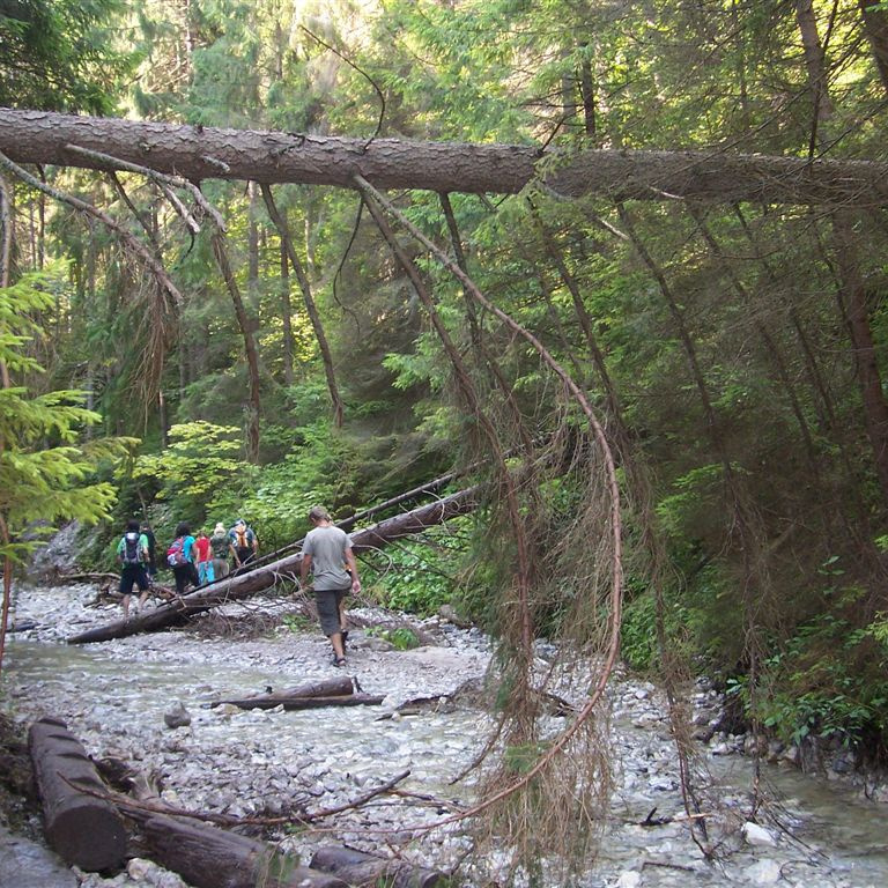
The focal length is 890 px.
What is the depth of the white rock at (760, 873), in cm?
473.8
